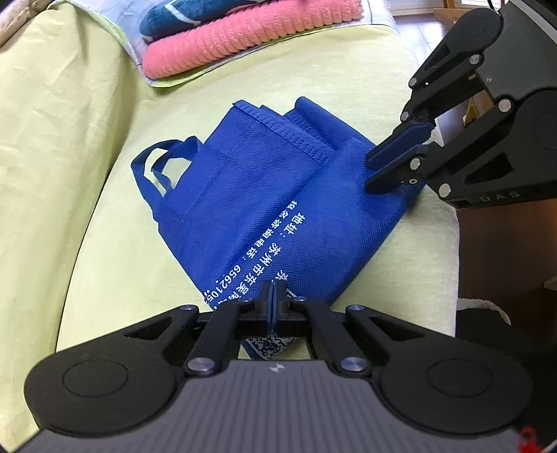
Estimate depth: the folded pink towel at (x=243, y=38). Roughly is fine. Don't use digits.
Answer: thirty-seven centimetres
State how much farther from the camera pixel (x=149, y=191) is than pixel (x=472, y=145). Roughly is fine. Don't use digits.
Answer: fourteen centimetres
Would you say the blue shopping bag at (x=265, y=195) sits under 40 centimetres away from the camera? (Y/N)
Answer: Y
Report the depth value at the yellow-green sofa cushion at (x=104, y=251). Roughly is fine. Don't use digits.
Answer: thirty-two centimetres
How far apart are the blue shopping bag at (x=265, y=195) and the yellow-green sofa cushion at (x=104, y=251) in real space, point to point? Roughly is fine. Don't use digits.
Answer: twenty-eight centimetres
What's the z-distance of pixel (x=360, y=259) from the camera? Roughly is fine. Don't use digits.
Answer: seventeen centimetres
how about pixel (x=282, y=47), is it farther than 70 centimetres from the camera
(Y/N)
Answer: N
